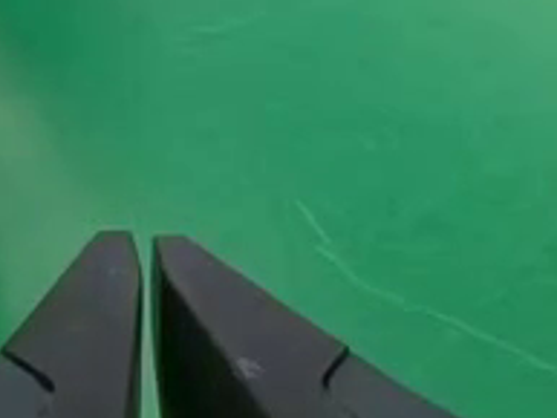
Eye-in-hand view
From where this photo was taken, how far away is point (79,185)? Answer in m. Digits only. 0.392
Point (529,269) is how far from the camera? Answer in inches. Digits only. 10.8
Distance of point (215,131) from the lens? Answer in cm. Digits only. 38.0
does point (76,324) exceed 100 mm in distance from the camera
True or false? false
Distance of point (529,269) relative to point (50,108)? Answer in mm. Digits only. 258
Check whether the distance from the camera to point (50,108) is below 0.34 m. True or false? false
